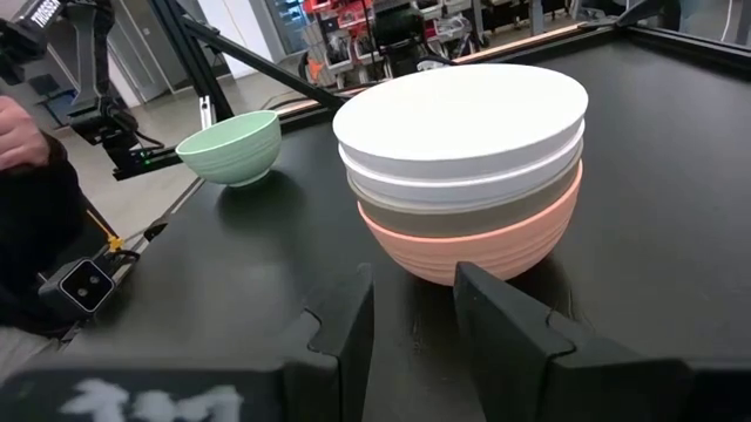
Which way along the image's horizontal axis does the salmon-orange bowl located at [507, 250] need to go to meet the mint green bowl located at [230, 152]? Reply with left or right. left
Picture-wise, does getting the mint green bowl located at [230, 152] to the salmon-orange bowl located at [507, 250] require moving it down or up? down
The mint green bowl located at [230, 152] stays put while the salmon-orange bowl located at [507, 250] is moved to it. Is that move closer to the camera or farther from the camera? farther
